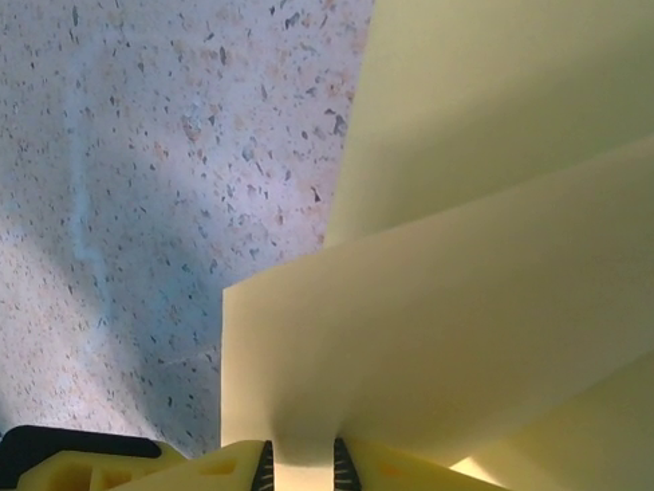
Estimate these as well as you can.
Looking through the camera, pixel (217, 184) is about 5in away.
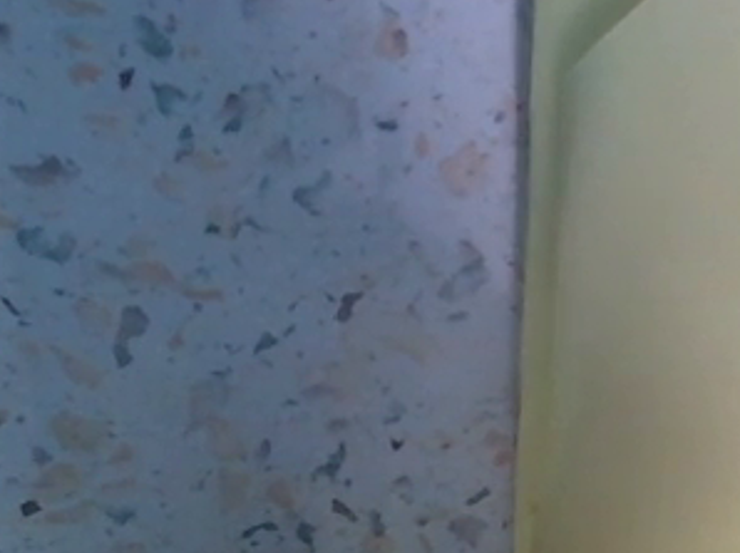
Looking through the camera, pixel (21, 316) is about 3in away.
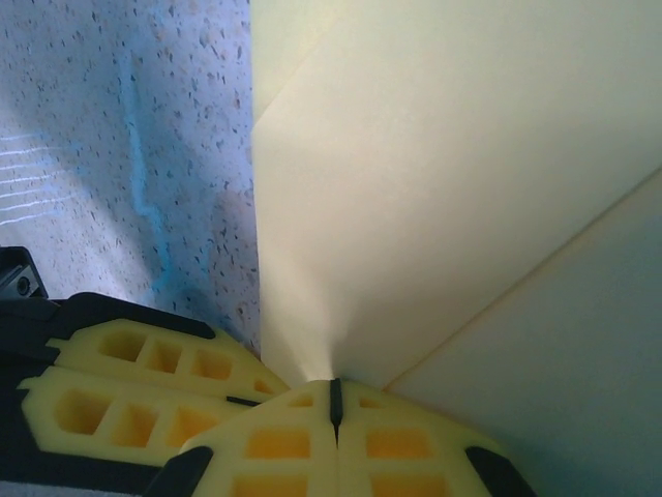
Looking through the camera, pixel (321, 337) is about 4in away.
